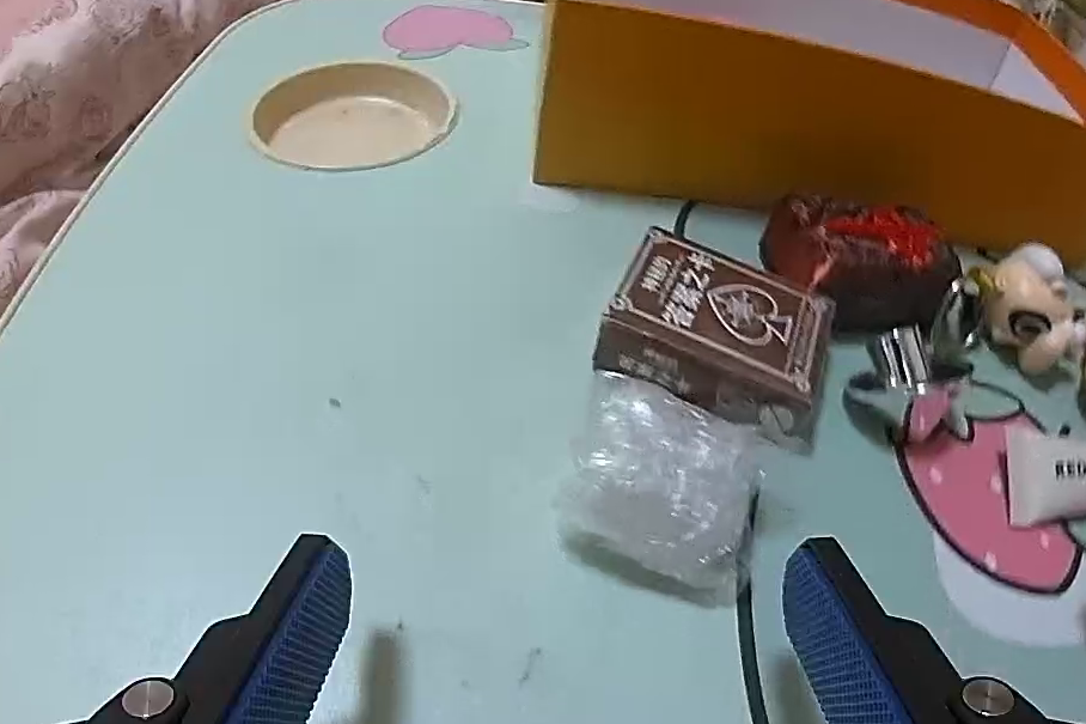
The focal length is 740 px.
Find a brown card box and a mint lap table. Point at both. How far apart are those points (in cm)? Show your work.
Brown card box: at (718, 323), depth ≈ 17.7 cm
Mint lap table: at (281, 419), depth ≈ 16.7 cm
Offset in the image plane ≈ 10.8 cm
Depth offset = 17.7 - 16.7 = 1.0 cm
Distance = √(offset in the image plane² + depth offset²) = √(10.8² + 1.0²) = 10.8 cm
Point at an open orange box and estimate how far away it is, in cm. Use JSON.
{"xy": [819, 120], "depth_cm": 21.1}
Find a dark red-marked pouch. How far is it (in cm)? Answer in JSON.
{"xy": [867, 251], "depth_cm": 19.6}
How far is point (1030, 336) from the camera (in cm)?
20.1
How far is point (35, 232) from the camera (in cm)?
28.4
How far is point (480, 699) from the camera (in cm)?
13.2
